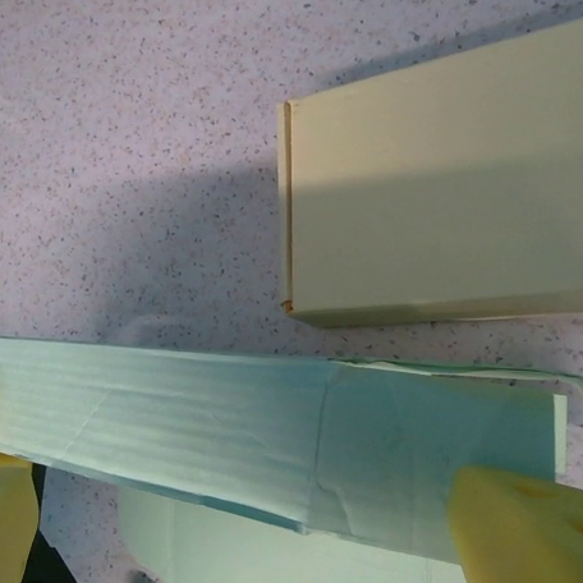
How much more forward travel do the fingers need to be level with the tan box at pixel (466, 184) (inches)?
5.0 in
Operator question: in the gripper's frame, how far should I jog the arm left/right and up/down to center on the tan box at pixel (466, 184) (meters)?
right: 0.088 m, then up: 0.029 m
